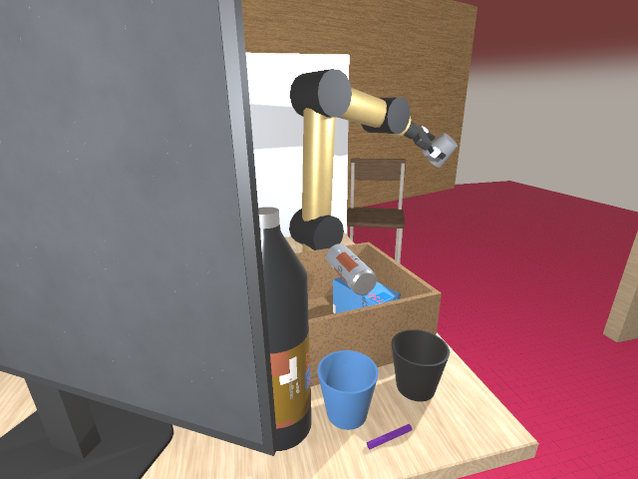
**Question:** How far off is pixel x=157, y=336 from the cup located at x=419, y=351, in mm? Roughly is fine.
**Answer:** 416

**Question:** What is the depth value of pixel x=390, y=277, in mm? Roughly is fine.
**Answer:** 712

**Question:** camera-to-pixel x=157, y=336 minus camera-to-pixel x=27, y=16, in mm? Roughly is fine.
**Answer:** 68

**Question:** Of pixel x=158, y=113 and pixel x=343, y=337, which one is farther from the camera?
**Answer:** pixel x=343, y=337

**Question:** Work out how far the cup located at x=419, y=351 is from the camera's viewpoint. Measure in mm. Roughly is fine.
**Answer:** 552

